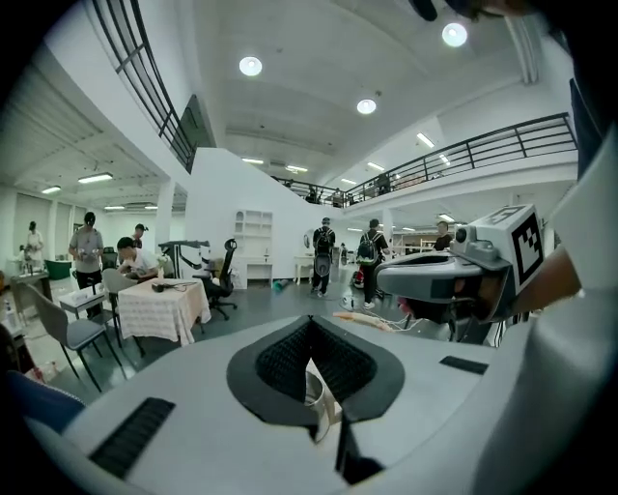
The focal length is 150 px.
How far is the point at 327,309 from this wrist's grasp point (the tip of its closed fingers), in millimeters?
2894

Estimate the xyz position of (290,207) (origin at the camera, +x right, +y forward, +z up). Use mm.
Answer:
(-630, 4594, 1201)

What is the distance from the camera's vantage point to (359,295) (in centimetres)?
355.0

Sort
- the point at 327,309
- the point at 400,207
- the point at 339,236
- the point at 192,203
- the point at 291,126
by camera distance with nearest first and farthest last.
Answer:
1. the point at 327,309
2. the point at 192,203
3. the point at 400,207
4. the point at 291,126
5. the point at 339,236

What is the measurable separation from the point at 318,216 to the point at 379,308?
3648mm

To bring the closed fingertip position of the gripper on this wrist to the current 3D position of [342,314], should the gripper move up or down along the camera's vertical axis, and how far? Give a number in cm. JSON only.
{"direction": "down", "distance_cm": 44.9}

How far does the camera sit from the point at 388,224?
15.870 feet

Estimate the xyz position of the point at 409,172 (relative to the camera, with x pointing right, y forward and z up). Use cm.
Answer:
(391.2, 468.8, 281.0)

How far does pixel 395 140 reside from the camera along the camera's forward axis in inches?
212.01

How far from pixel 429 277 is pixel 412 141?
8.466m

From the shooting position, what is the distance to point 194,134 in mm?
4547

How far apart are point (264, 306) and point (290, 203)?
322.4 centimetres

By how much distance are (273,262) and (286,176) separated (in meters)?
7.724

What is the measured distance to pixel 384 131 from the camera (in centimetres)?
492.5

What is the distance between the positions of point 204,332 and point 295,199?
4.275 m

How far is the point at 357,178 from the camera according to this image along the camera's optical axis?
972.7 cm

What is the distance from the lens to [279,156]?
8.004 metres

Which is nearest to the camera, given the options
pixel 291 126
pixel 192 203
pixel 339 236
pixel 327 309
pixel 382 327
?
pixel 382 327

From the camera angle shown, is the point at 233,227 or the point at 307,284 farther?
the point at 307,284

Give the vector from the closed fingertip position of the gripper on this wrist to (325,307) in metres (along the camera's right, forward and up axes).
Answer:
(0.318, 2.665, -1.224)

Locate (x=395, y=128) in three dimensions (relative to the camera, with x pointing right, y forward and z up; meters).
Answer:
(3.476, 4.456, 4.725)

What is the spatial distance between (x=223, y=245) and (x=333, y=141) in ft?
23.441

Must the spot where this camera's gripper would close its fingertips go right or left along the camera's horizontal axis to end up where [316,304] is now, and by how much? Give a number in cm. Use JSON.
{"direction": "right", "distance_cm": 13.2}

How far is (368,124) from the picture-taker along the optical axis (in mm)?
5157

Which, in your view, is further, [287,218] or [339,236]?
[339,236]

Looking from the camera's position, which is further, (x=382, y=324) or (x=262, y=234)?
(x=262, y=234)

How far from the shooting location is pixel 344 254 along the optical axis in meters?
8.295
